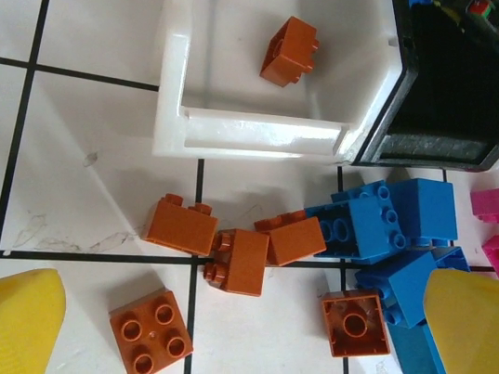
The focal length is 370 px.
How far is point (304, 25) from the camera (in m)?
0.234
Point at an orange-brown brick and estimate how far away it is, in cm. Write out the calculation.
Pixel: (177, 227)
Opposite edges: (150, 214), (214, 234)
Span in the image = √((214 − 150)² + (234 − 214)²) = 67 px
Actual span ≈ 3.3 cm
Distance from the camera = focal length × actual span ÷ span in the image = 370 × 3.3 ÷ 67 = 18.2 cm
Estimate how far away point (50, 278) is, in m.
0.088
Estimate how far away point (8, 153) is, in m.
0.187
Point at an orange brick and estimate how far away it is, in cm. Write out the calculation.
Pixel: (236, 271)
Opposite edges: (231, 291), (240, 229)
Span in the image = √((240 − 231)² + (291 − 229)²) = 63 px
Actual span ≈ 3.1 cm
Distance from the camera = focal length × actual span ÷ span in the image = 370 × 3.1 ÷ 63 = 18.2 cm
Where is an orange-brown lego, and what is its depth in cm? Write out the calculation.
Pixel: (150, 329)
Opposite edges: (118, 346), (183, 321)
Span in the image = √((183 − 118)² + (346 − 321)²) = 70 px
Actual span ≈ 3.1 cm
Distance from the camera = focal length × actual span ÷ span in the image = 370 × 3.1 ÷ 70 = 16.4 cm
